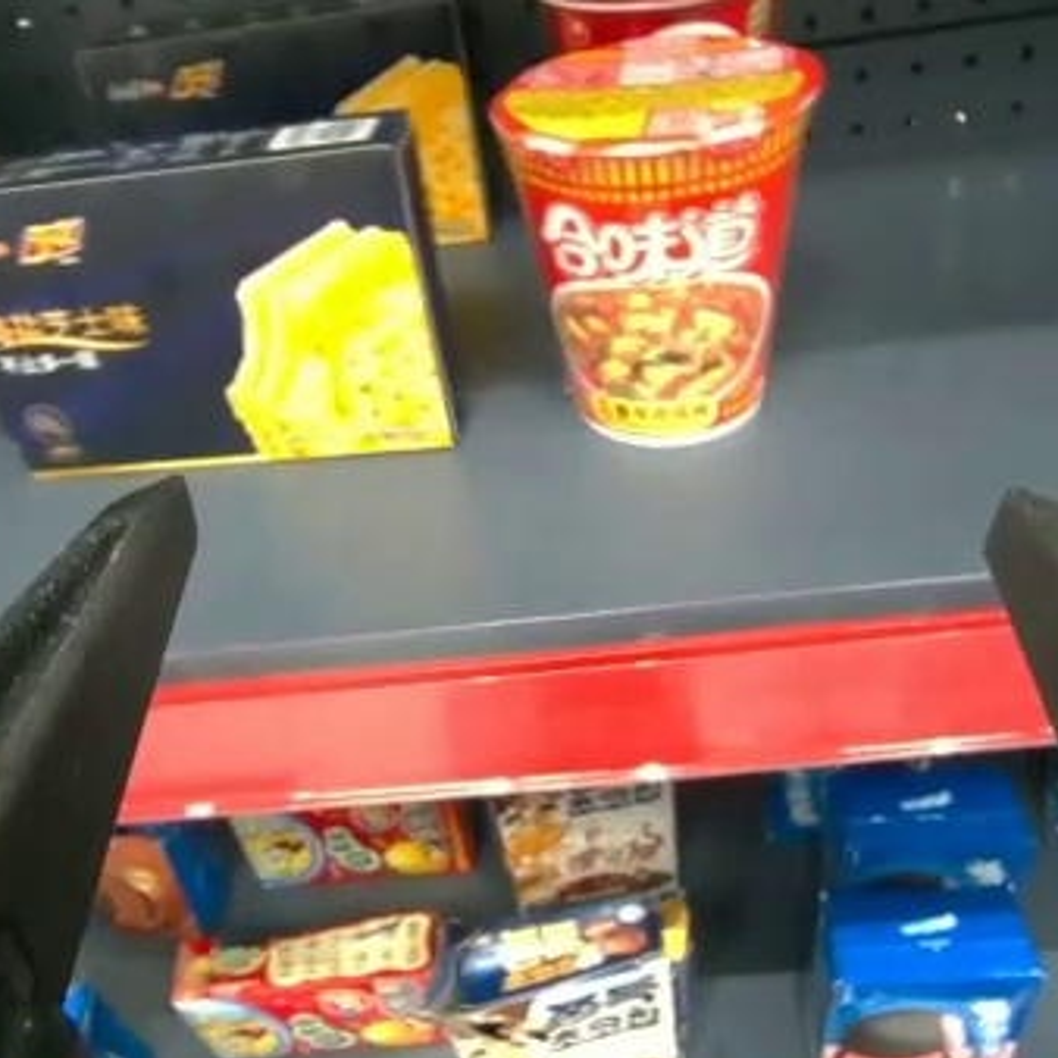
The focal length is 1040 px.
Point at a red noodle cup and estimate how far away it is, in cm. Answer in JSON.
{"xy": [652, 123], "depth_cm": 26.8}
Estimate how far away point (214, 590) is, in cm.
30.6
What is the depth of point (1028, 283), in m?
0.39
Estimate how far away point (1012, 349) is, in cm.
35.5
